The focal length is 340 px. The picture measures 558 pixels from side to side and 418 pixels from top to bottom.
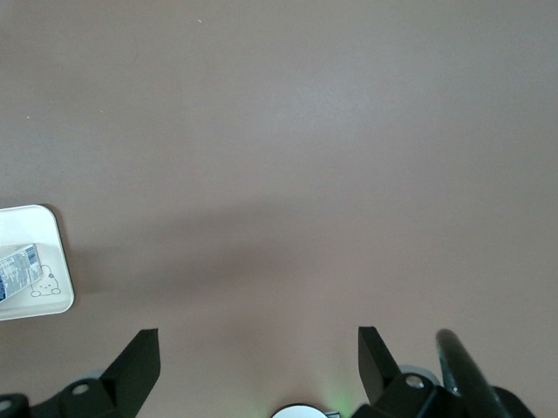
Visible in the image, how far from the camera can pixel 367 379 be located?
0.439ft

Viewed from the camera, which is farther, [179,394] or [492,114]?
[179,394]

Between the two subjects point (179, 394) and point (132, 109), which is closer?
point (132, 109)

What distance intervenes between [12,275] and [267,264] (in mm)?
452

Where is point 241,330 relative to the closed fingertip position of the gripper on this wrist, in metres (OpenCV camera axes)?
(-0.071, 0.186, 0.525)

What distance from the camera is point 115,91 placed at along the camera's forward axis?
1.992 feet

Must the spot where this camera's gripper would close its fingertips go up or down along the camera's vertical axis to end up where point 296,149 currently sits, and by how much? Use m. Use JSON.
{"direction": "up", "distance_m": 0.173}

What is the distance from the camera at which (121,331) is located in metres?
0.689

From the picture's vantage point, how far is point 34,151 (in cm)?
62.5

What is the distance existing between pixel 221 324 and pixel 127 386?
0.597m

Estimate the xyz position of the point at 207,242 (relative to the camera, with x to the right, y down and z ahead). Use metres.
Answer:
(-0.142, 0.063, 0.656)

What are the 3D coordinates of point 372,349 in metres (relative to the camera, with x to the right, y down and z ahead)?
(0.035, 0.053, 0.127)

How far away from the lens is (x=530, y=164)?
24.80 inches

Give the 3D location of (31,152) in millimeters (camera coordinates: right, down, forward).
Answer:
(-467, -108, 625)

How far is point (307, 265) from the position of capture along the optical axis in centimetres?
66.5

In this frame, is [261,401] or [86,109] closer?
[86,109]

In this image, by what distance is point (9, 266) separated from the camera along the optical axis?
582 mm

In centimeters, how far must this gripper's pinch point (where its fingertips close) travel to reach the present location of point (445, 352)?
8.2

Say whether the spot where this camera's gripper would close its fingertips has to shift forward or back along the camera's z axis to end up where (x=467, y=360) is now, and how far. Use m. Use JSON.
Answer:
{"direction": "back", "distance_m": 0.047}

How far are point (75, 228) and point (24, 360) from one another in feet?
1.034

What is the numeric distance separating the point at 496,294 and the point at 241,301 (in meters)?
0.516

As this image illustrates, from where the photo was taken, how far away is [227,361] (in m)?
0.701

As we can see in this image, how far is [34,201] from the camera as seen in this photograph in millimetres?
641

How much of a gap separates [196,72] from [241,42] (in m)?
0.096

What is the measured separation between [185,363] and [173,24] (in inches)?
25.89
